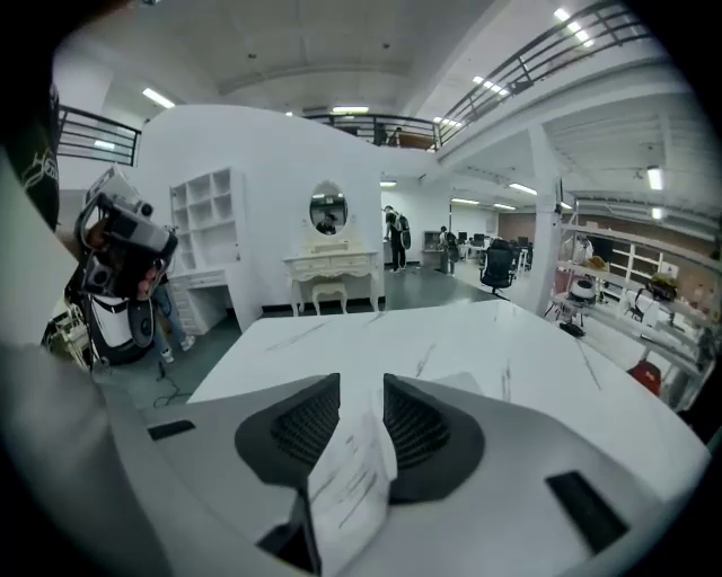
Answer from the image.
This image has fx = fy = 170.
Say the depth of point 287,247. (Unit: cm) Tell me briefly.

Approximately 195 cm.

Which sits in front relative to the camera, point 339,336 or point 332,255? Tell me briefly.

Point 339,336 is closer to the camera.

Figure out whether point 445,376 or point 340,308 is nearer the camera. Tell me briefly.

That's point 445,376.

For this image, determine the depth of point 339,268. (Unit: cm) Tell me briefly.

It's roughly 170 cm from the lens.

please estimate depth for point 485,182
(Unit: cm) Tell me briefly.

Its depth is about 349 cm.

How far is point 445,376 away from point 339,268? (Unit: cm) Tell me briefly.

Looks like 157 cm.

